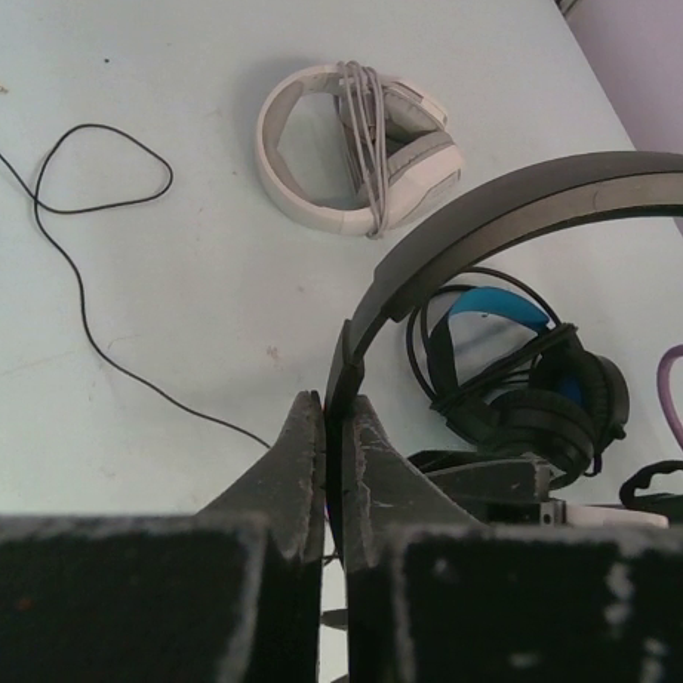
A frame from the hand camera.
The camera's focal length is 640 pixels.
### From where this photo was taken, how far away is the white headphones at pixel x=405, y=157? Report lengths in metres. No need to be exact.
Approx. 0.59 m

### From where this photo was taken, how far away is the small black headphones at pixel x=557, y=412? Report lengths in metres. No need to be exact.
Approx. 0.55 m

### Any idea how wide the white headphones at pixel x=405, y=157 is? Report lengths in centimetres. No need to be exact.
Approx. 20 cm

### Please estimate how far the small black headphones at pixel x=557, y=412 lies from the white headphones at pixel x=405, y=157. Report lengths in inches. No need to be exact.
Approx. 11 in

